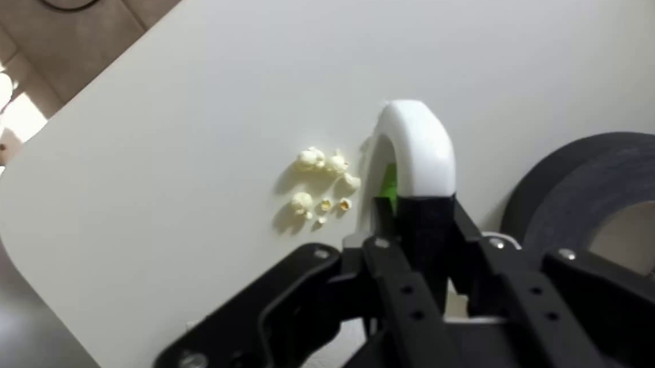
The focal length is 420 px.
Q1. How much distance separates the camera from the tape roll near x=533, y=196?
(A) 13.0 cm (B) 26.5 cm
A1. (B) 26.5 cm

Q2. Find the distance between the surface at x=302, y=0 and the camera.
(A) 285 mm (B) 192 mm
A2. (A) 285 mm

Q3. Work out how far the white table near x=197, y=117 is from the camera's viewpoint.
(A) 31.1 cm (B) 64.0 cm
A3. (A) 31.1 cm

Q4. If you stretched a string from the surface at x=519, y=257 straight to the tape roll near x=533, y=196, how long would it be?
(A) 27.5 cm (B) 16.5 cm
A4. (B) 16.5 cm

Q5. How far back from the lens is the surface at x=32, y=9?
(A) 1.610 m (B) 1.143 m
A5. (B) 1.143 m

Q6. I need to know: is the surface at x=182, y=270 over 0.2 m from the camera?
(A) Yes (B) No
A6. (A) Yes

